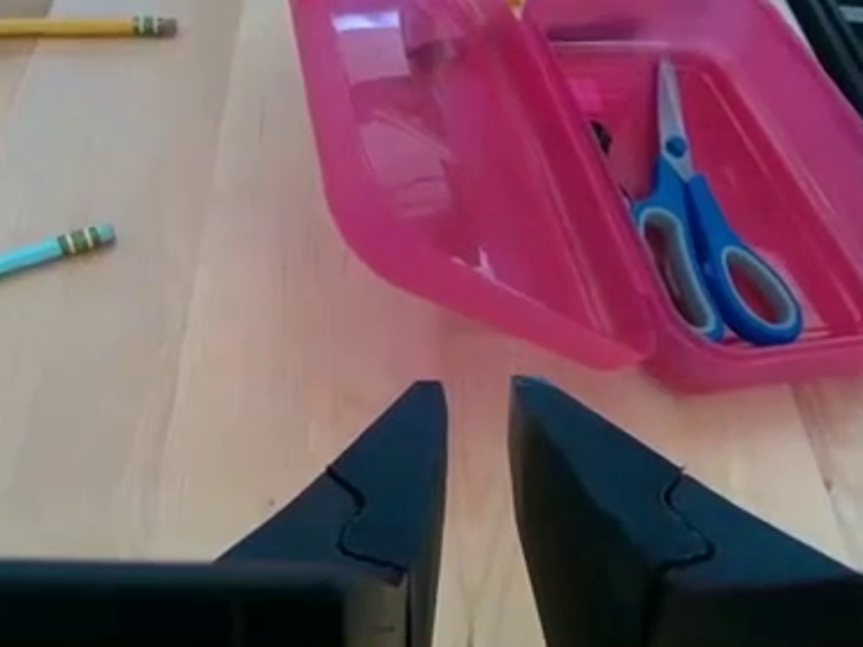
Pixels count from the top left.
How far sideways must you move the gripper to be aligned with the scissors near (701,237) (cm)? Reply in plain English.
Approximately 12.4cm right.
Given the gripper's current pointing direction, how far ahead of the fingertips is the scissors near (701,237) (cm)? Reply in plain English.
Estimated 21.1cm.
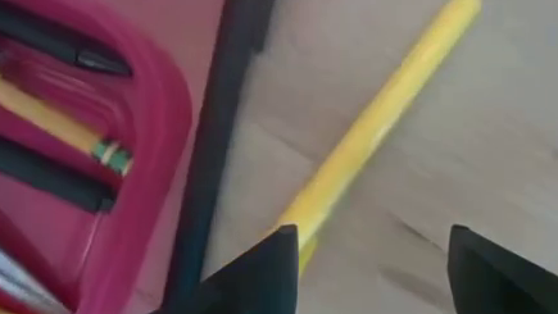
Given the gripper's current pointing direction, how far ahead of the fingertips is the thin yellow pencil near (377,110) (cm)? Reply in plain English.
Estimated 2.4cm.
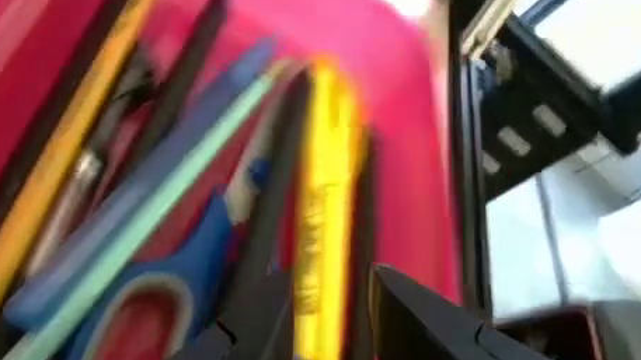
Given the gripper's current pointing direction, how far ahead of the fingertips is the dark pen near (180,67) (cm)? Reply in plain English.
Estimated 8.5cm.
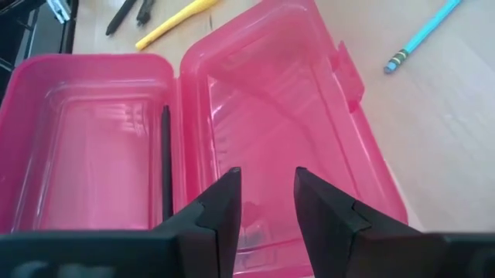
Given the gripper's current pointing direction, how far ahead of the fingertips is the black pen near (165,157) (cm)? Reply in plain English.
Estimated 11.5cm.
